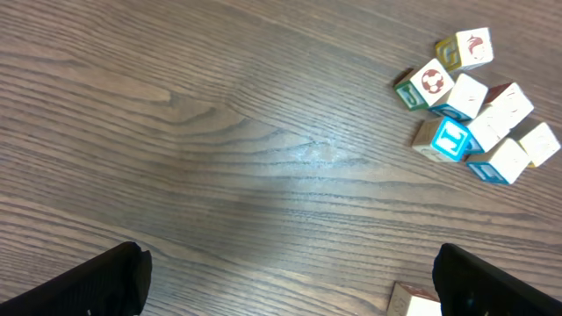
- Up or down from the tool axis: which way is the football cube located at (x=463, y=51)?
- It's up in the gripper's frame.
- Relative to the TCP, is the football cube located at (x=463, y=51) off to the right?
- Yes.
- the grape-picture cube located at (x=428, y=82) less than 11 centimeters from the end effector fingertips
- No.
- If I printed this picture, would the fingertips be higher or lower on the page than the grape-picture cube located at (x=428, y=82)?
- The fingertips are lower in the picture.
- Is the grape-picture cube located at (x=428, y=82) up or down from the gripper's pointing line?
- Move up.
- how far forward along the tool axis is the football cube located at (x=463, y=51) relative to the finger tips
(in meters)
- That'd be 0.195 meters.
